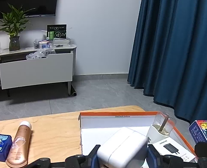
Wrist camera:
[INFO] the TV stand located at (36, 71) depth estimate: 46.4 inches
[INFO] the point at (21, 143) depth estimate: 11.7 inches
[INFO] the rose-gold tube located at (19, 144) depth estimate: 11.5 inches
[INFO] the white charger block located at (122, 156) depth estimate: 4.2 inches
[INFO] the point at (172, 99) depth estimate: 54.6 inches
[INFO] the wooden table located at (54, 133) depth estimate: 15.0 inches
